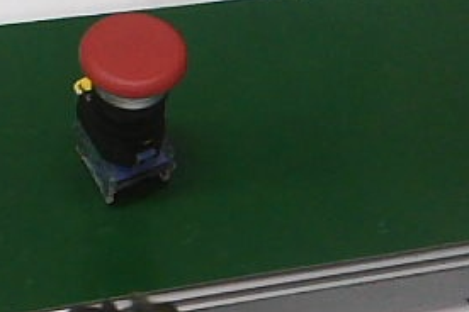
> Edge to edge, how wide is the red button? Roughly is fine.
36 mm
